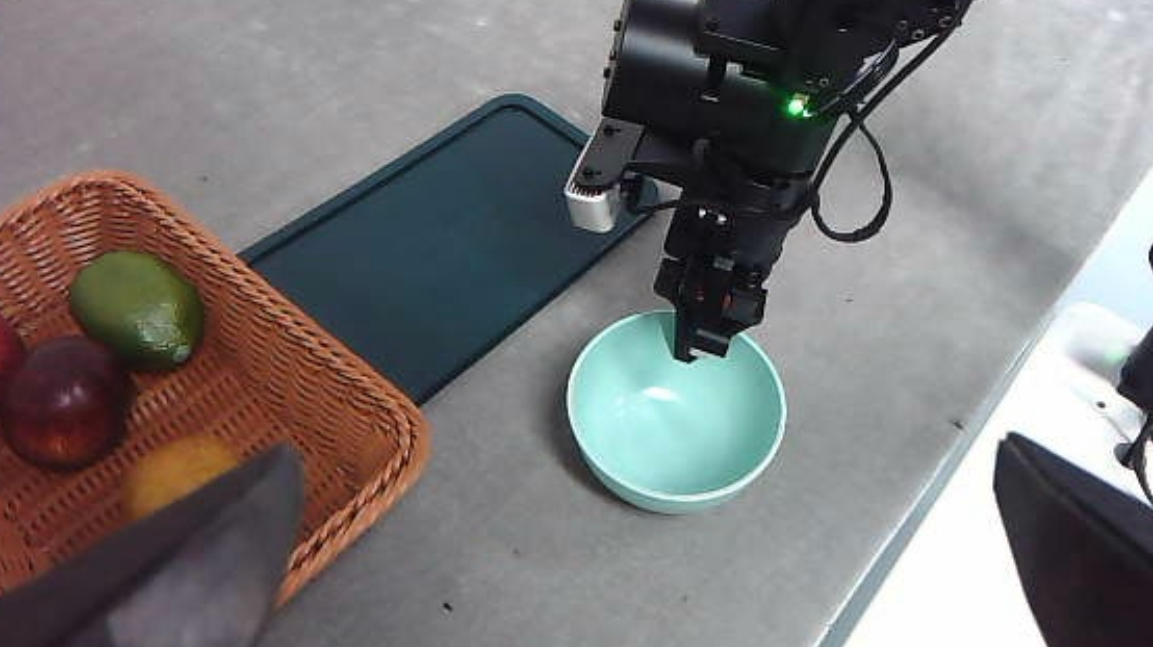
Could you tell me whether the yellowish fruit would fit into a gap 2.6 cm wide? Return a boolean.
false
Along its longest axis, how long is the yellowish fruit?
I'd say 7.4 cm.
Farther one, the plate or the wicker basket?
The plate is the more distant one.
